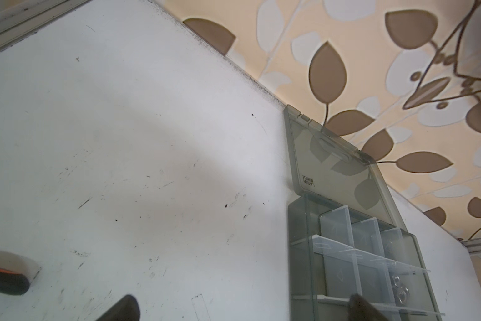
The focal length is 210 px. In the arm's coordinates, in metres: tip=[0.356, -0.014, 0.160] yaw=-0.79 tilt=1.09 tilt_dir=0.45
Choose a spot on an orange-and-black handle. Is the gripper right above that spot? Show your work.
Orange-and-black handle: at (3, 281)
Spot straight below the gripper: (165, 312)
Error right in the image ≈ -0.120 m
Error up in the image ≈ 0.017 m
Image right, in the arm's axes = (cos(yaw), sin(yaw)) = (cos(-0.79), sin(-0.79)) = (0.704, -0.710)
Image up, in the arm's axes = (-sin(yaw), cos(yaw)) = (0.710, 0.704)
Move = error right × image right + error up × image up = -0.120 × (0.704, -0.710) + 0.017 × (0.710, 0.704) = (-0.072, 0.097) m
New position = tip + move = (0.356, -0.014) + (-0.072, 0.097) = (0.284, 0.083) m
Length of the move = √((-0.072)² + 0.097²) = 0.121 m
Lined up (within 0.02 m)? 0.121 ≥ 0.02, so no
